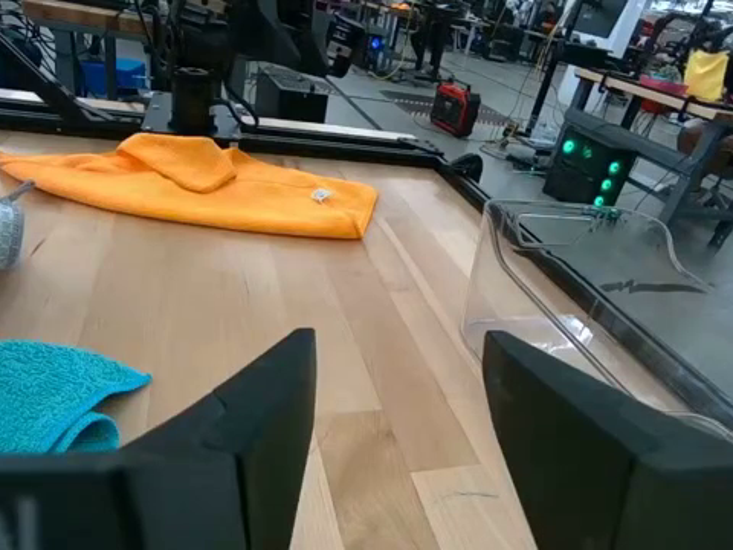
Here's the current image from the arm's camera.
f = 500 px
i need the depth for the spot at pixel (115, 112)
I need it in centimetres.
66.7
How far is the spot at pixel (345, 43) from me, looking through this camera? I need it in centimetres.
51.0
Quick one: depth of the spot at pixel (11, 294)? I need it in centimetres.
33.9
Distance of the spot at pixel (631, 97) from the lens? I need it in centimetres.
337.0
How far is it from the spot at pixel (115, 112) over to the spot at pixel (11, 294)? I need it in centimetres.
41.4
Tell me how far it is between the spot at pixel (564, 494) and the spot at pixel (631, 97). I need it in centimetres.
393.8
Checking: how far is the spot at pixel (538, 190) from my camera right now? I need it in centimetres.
377.0
